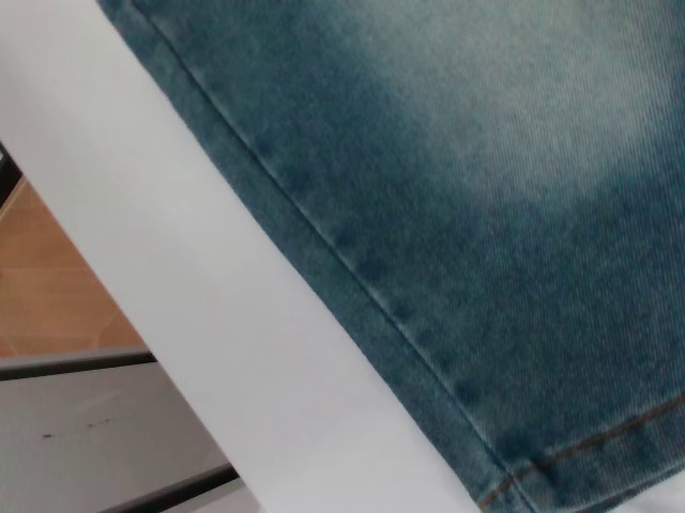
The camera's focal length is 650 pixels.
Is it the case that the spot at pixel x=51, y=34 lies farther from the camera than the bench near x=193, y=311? yes
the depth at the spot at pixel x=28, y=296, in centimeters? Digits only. 133
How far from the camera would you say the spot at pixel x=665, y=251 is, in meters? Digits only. 0.20
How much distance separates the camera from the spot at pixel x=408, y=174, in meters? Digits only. 0.23
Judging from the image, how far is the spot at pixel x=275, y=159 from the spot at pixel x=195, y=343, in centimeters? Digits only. 8
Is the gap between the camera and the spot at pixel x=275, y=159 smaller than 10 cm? no
